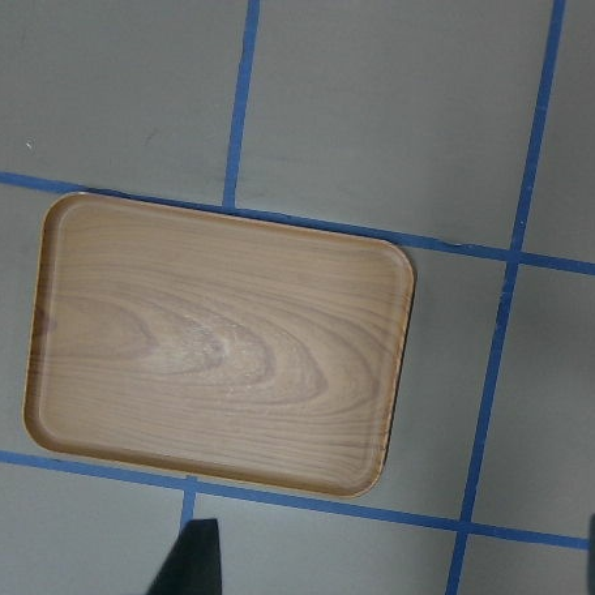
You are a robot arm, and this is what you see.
From the wrist camera, does the tray at 212,345 show up left or right of the gripper? Tell me briefly. Answer: Left.
fingertips to the tray at 212,345, forward component along the tool axis only? Round it. Tell me briefly. Answer: 36 centimetres ahead.
